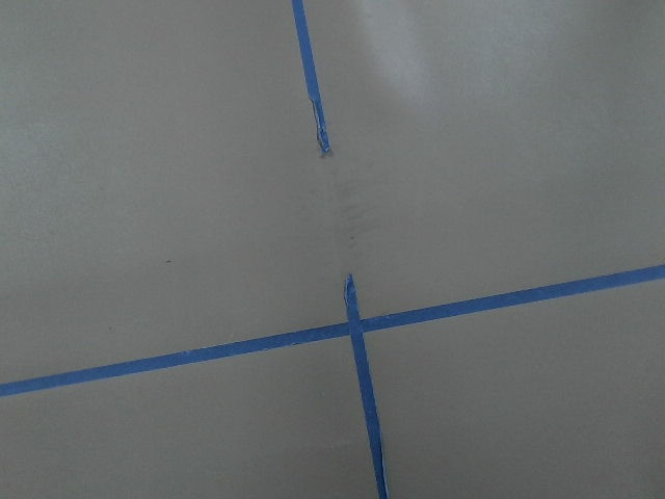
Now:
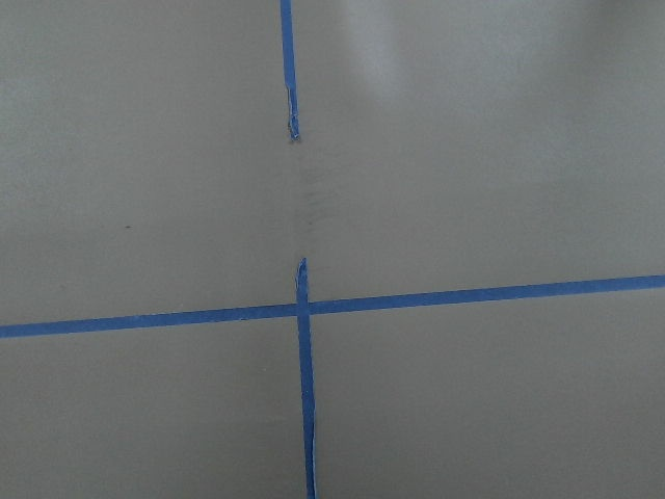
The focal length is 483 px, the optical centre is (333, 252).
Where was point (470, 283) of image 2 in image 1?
[525, 283]
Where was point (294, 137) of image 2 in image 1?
[325, 151]
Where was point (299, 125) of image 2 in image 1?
[329, 137]
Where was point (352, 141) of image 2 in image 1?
[385, 148]
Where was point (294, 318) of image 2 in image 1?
[348, 338]
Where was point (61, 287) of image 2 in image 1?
[110, 329]
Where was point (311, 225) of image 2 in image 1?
[353, 239]
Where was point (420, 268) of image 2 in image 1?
[471, 273]
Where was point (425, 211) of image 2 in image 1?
[470, 213]
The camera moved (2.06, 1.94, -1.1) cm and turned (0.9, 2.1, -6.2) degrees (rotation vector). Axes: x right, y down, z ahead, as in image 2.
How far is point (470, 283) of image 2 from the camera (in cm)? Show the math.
In image 1: (525, 283)
Lens distortion: small
Corrected for the turn = (525, 283) rotated by (-0.9, -2.1, 6.2) degrees = (500, 310)
Disparity in x = 500 − 470 = 30 px
Pixels from centre = 500 − 333 = 167 px
Depth = (focal length × move right − pixels from centre × move ahead) / disparity = (483 × 2.06 − 167 × (-1.1)) / 30 = (994.98 − (-183.7)) / 30 = 1178.68 / 30 = 39.3 cm
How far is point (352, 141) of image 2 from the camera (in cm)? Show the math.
In image 1: (385, 148)
Lens distortion: small
Corrected for the turn = (385, 148) rotated by (-0.9, -2.1, 6.2) degrees = (377, 161)
Disparity in x = 377 − 352 = 25 px
Pixels from centre = 377 − 333 = 44 px
Depth = (focal length × move right − pixels from centre × move ahead) / disparity = (483 × 2.06 − 44 × (-1.1)) / 25 = (994.98 − (-48.4)) / 25 = 1043.38 / 25 = 41.7 cm
